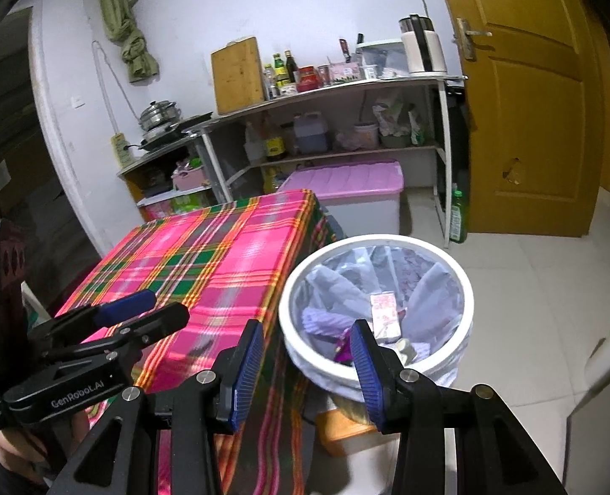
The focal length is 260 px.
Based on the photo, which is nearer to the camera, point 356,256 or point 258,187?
point 356,256

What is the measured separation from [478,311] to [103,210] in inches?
76.67

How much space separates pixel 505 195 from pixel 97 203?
2157mm

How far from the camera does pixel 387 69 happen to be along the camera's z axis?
2.530 feet

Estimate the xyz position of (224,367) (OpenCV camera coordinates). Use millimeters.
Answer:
(-29, 43, 84)

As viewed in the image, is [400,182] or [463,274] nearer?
[463,274]

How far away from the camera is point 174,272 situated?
0.408 m

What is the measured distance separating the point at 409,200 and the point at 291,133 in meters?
0.776

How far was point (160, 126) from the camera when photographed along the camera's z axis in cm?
136.8

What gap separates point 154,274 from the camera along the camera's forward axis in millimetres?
426

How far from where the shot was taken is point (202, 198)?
52.90 inches

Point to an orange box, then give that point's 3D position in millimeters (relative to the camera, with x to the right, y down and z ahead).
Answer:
[344, 432], at (73, 339, 383)

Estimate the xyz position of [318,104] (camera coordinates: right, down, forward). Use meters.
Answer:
(0.071, -0.761, 1.223)

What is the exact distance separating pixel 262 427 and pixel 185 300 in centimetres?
20.4

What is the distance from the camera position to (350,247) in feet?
1.322

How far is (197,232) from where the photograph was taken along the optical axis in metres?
0.526

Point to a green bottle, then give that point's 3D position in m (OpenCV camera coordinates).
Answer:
(458, 217), at (0.655, -0.137, 0.968)

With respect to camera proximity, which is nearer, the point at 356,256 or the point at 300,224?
the point at 356,256

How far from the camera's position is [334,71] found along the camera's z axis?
3.433 ft

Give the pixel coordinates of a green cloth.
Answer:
[131,43]
